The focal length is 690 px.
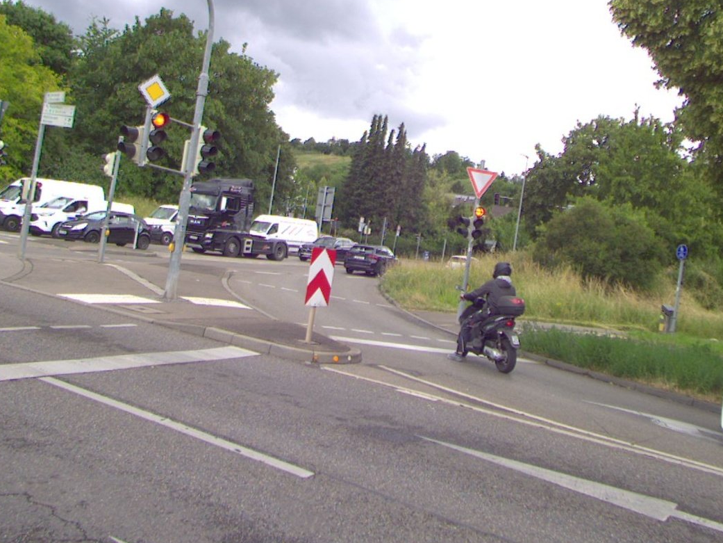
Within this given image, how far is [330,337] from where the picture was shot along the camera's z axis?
11.2 m

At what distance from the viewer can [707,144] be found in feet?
43.9

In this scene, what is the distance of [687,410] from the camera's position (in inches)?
391

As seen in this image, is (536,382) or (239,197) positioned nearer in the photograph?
(536,382)

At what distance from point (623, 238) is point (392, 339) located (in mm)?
16822

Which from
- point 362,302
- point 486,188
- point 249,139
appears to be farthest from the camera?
point 249,139

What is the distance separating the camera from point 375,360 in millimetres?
9486

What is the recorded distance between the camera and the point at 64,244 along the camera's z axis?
79.4 ft

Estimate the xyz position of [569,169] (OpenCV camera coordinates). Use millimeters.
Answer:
(13162, -6182, 43147)

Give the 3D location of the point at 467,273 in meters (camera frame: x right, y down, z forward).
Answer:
(3.96, 0.06, 25.78)

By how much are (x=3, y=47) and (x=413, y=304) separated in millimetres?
41272

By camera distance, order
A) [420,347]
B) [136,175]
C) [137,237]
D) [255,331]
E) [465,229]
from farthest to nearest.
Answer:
[465,229] → [136,175] → [137,237] → [420,347] → [255,331]

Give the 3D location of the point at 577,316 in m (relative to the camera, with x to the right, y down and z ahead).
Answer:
(7.23, 1.43, 22.96)

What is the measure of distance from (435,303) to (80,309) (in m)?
13.1

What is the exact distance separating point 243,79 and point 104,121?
12.3 m

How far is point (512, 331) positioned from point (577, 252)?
16.7m

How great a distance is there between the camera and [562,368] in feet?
42.0

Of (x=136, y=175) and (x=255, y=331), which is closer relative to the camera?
(x=255, y=331)

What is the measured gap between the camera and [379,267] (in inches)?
1248

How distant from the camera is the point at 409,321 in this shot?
17.6 metres

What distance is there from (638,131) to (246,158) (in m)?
36.2

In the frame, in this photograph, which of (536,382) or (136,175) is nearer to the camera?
(536,382)

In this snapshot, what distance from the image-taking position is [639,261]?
25.9 metres
